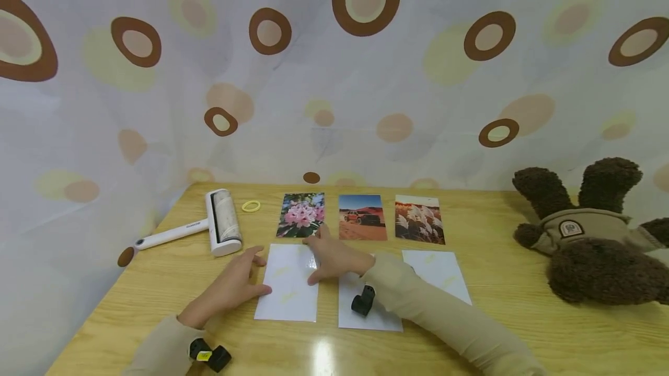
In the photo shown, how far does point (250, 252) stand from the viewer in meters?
0.452

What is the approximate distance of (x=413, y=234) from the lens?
55.2 centimetres

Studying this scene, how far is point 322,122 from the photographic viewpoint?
1.798 feet

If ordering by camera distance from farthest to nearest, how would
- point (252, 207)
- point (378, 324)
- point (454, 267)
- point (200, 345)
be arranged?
1. point (252, 207)
2. point (454, 267)
3. point (378, 324)
4. point (200, 345)

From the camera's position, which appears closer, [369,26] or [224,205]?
[369,26]

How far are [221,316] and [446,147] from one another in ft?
1.893

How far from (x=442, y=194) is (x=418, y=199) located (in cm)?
7.0

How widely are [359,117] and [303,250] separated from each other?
0.320 m

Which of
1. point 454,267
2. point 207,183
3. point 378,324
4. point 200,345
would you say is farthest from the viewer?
point 207,183

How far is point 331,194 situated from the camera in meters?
0.666

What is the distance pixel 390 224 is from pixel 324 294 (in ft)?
0.727

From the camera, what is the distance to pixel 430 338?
1.305ft

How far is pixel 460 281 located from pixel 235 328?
394 mm

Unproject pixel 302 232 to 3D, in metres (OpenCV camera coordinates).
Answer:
(-0.056, 0.104, 0.562)

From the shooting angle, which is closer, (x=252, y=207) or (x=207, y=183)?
(x=252, y=207)

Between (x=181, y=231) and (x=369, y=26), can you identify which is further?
(x=181, y=231)

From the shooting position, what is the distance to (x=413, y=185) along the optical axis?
0.645m

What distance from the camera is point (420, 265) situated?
1.617 feet

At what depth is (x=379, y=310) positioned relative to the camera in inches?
16.78

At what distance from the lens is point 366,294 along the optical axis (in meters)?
0.391

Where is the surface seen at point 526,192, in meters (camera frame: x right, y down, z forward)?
(0.420, 0.008, 0.548)

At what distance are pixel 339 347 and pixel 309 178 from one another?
1.364 ft

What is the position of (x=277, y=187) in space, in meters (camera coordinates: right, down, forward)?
(-0.132, -0.005, 0.679)
